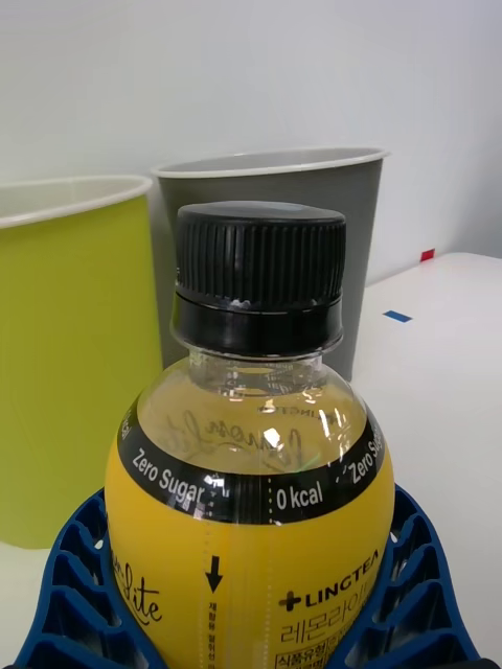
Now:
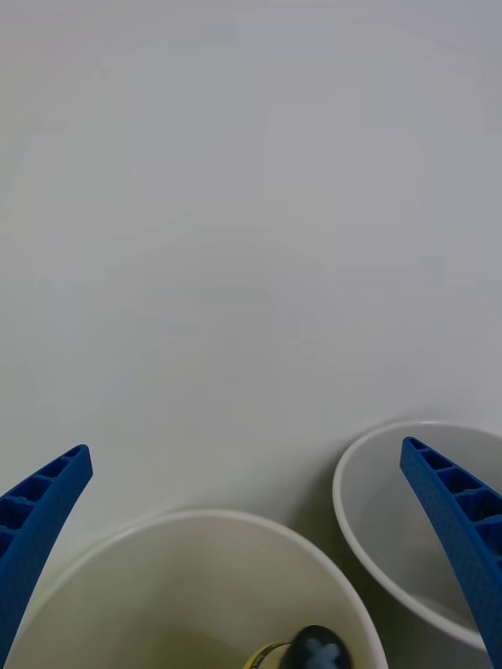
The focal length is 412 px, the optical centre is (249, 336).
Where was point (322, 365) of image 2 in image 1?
[133, 65]
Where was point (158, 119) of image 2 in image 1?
out of view
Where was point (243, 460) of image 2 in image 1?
[68, 149]
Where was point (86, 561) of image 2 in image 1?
out of view
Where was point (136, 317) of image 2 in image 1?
out of view
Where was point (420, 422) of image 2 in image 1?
[248, 154]
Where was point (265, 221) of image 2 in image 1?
out of view
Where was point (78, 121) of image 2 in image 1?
out of view
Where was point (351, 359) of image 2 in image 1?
[163, 68]
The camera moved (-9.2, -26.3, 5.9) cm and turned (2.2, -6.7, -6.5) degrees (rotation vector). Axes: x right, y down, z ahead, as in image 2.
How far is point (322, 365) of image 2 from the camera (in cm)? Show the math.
Match in image 1: (133, 65)
Lens distortion: small
With the camera's turn undone = (133, 65) rotated by (-2.2, 6.7, 6.5) degrees = (214, 84)
Disparity in y = 84 − 365 = -281 px
Pixels from centre = 84 − 336 = -252 px
Depth = (focal length × move down − pixels from centre × move ahead) ÷ disparity = (412 × (-26.3) − (-252) × 5.9) ÷ (-281) = (-10835.6 − (-1486.8)) ÷ (-281) = -9348.8 ÷ (-281) = 33.3 cm
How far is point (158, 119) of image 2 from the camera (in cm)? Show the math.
Match in image 1: out of view, so can't triangulate
Depth ≈ 22.0 cm
